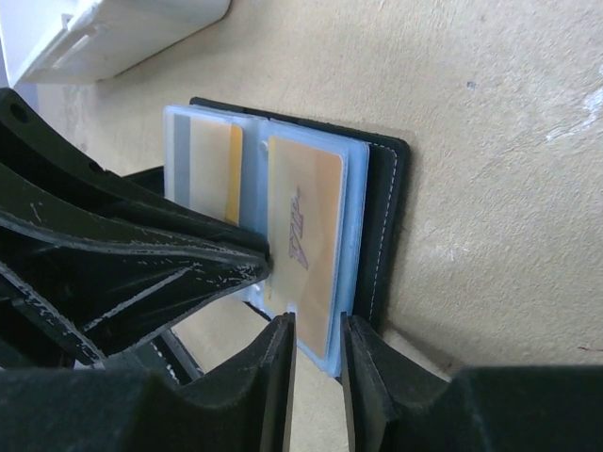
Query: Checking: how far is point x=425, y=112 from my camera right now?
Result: Roughly 13.1 centimetres
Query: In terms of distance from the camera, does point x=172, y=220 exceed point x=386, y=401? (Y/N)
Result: Y
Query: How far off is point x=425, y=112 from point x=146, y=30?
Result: Roughly 16.2 centimetres
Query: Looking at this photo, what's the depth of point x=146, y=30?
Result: Roughly 21.7 centimetres
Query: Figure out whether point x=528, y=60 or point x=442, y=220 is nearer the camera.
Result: Point x=528, y=60
